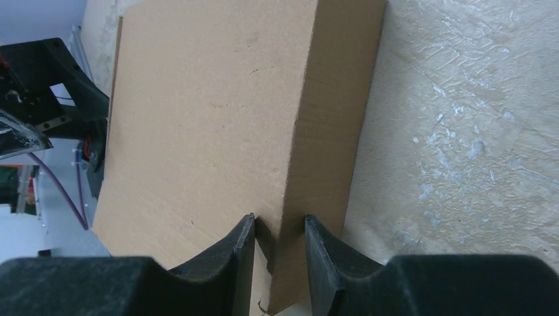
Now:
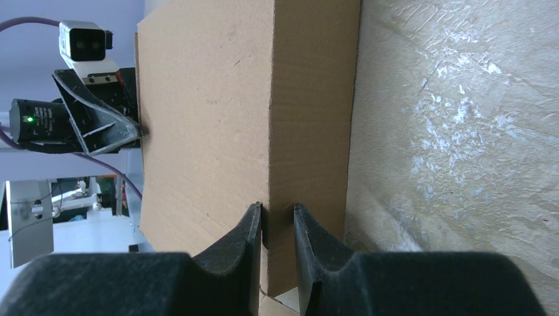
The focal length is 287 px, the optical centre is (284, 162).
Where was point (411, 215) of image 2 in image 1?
[416, 238]
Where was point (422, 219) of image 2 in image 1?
[427, 242]
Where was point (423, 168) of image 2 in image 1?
[432, 195]
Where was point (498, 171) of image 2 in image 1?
[505, 205]
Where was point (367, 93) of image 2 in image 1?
[378, 119]
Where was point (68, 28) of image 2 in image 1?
out of view
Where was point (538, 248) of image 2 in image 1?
hidden
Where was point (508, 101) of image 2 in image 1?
[519, 145]
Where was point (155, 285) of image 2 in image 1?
on the gripper
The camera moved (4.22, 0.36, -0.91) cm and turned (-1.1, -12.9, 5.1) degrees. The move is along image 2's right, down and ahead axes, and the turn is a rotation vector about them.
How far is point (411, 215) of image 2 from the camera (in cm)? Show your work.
Same point in image 1: (416, 238)
Lens distortion: small
Without the rotation = (416, 238) rotated by (1.1, 12.9, -5.1) degrees = (511, 226)
Disparity in x = 511 - 411 = 100 px
Pixels from centre = 511 - 284 = 227 px
Depth = (focal length * move right - pixels from centre * move ahead) / disparity = (287 * 4.22 - 227 * (-0.91)) / 100 = (1211.14 - (-206.57)) / 100 = 1417.71 / 100 = 14.2 cm
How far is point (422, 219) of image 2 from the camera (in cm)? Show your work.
Same point in image 1: (427, 242)
Lens distortion: small
Without the rotation = (427, 242) rotated by (1.1, 12.9, -5.1) degrees = (526, 230)
Disparity in x = 526 - 422 = 104 px
Pixels from centre = 526 - 284 = 242 px
Depth = (focal length * move right - pixels from centre * move ahead) / disparity = (287 * 4.22 - 242 * (-0.91)) / 104 = (1211.14 - (-220.22)) / 104 = 1431.36 / 104 = 13.8 cm
